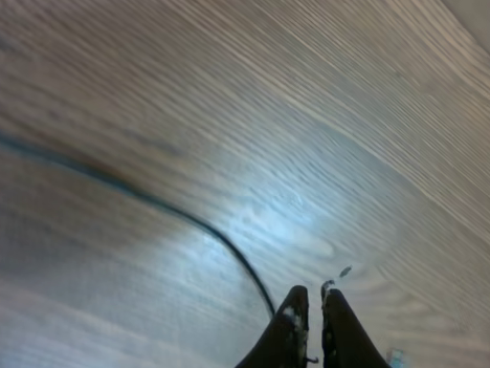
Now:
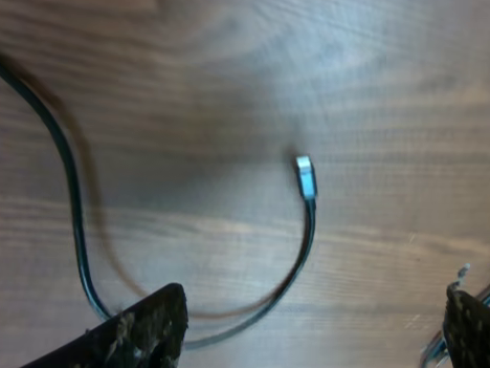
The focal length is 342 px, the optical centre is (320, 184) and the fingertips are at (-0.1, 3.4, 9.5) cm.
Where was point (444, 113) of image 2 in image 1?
[456, 351]
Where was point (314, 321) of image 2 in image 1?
out of view
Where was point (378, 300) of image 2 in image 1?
out of view
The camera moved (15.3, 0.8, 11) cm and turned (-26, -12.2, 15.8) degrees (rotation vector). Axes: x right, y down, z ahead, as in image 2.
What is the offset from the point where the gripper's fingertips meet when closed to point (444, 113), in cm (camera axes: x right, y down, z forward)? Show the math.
In image 1: (456, 351)
Lens distortion: small
Corrected for the turn = (456, 351) rotated by (26, 12.2, -15.8) degrees = (555, 141)
Disparity in x = 555 - 444 = 111 px
Pixels from centre = 555 - 320 = 235 px
Depth = (focal length * move right - pixels from centre * move ahead) / disparity = (342 * 15.3 - 235 * 11) / 111 = (5232.6 - 2585) / 111 = 2647.6 / 111 = 23.9 cm
Right of the camera = (x - centre x) * depth / focal length = (444 - 320) * 23.9 / 342 = 8.7 cm
Down from the camera = (y - centre y) * depth / focal length = (113 - 184) * 23.9 / 342 = -5.0 cm
Offset = (right, down, depth) - fingertips = (8.7, -5.0, 23.9) - (-0.1, 3.4, 9.5) = (8.8, -8.4, 14.4) cm
Between the fingers? no
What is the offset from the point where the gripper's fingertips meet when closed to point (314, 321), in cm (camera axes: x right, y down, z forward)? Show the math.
In image 1: out of view, so can't triangulate
Estimated depth ≈ 28.1 cm
Right of the camera = (x - centre x) * depth / focal length = (314 - 320) * 28.1 / 342 = -0.5 cm
Down from the camera = (y - centre y) * depth / focal length = (321 - 184) * 28.1 / 342 = 11.3 cm
Offset = (right, down, depth) - fingertips = (-0.5, 11.3, 28.1) - (-0.1, 3.4, 9.5) = (-0.4, 7.9, 18.6) cm
Between the fingers? no
